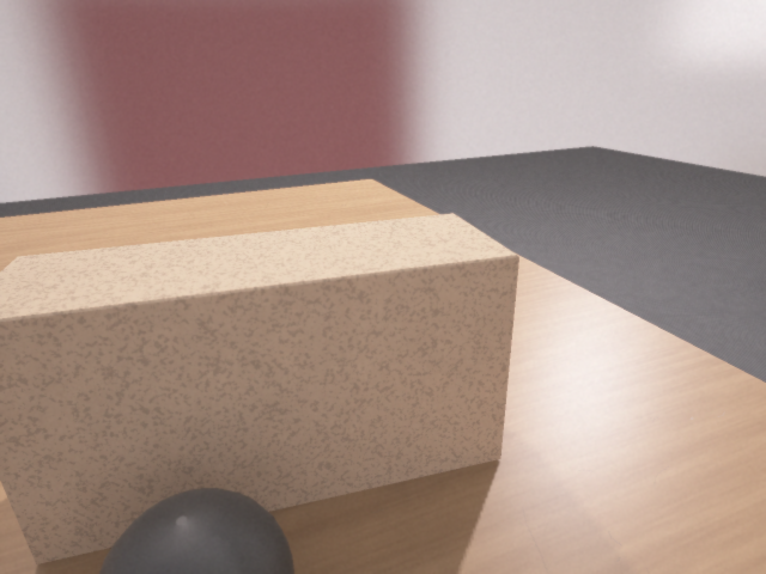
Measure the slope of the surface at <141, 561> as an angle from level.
23°
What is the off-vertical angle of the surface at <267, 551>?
37°
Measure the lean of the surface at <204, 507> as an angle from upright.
77°
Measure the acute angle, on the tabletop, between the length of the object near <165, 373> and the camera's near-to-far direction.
75°
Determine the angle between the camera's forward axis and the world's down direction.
66°
